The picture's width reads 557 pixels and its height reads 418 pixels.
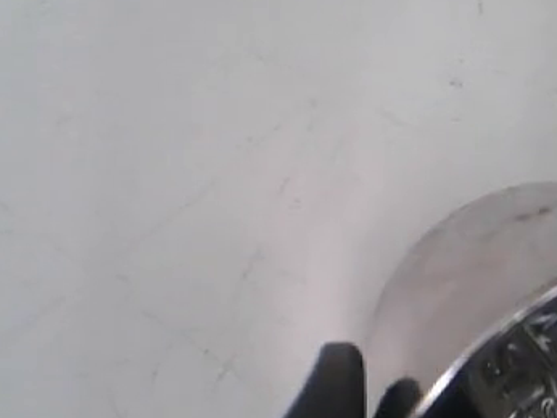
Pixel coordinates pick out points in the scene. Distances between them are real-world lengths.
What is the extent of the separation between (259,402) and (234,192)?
4.3 centimetres

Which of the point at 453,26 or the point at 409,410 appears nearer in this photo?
the point at 409,410

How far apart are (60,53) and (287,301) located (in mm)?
65

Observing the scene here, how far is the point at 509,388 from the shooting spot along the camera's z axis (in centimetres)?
15.4

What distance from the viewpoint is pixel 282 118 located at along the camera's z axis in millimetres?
167

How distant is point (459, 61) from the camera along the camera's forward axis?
18.8 cm

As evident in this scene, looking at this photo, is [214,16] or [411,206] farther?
[411,206]

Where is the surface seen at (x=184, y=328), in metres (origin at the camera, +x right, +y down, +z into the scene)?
(-0.018, 0.023, 0.158)

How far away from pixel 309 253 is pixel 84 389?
51mm

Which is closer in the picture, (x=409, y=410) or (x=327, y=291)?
(x=409, y=410)

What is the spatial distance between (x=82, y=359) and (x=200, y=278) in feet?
0.084

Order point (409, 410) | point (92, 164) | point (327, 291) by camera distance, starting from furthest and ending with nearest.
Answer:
point (327, 291) → point (92, 164) → point (409, 410)

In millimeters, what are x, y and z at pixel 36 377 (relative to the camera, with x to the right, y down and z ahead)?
(-42, 29, 146)

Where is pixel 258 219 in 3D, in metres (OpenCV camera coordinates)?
(-0.004, 0.002, 0.165)

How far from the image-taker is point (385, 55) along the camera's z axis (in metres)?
0.179

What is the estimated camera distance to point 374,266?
17.6 centimetres

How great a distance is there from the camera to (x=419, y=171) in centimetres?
18.2

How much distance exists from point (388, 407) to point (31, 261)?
3.01 inches

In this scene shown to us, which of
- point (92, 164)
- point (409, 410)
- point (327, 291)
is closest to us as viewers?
point (409, 410)

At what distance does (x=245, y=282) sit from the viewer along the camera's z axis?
163 millimetres

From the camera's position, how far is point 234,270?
0.532 ft

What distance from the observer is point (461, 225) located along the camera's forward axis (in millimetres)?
183

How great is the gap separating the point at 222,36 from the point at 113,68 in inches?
0.92
